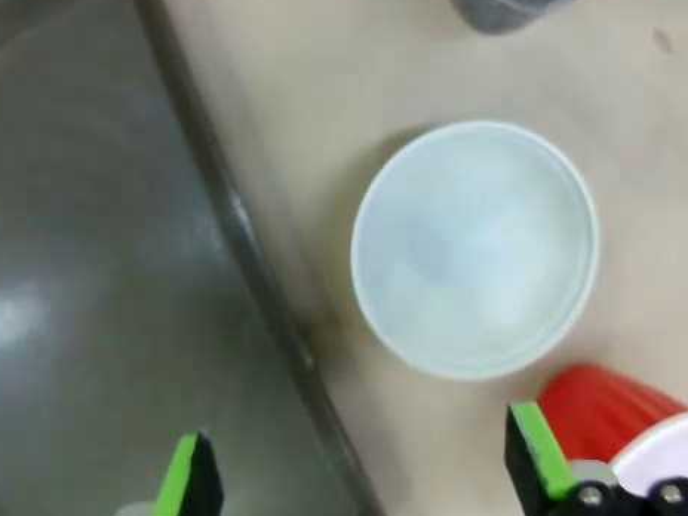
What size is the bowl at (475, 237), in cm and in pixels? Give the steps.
Real size ≈ 13.7 cm
Edge pixels: (474, 122), (474, 378)
Size in pixels = 378 − 122 = 256 px
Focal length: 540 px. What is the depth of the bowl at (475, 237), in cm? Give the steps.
Distance = focal length × real size / size in pixels = 540 × 13.7 / 256 = 28.9 cm
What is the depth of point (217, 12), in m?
0.250
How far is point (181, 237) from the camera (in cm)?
26.0
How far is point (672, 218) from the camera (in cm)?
30.1
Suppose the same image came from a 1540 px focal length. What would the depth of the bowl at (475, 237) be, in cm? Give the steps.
Distance = focal length × real size / size in pixels = 1540 × 13.7 / 256 = 82.4 cm
